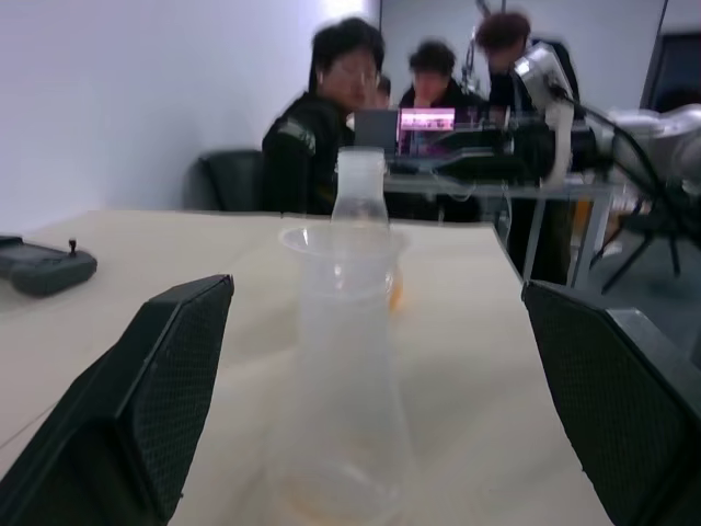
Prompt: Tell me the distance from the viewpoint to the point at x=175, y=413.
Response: The point at x=175, y=413 has a depth from the camera of 68 millimeters.

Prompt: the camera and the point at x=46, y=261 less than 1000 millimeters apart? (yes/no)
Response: yes

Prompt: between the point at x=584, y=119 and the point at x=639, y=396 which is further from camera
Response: Of the point at x=584, y=119 and the point at x=639, y=396, the camera is farther from the point at x=584, y=119.

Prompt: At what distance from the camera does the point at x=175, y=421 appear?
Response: From where the picture was taken, the point at x=175, y=421 is about 68 millimeters away.

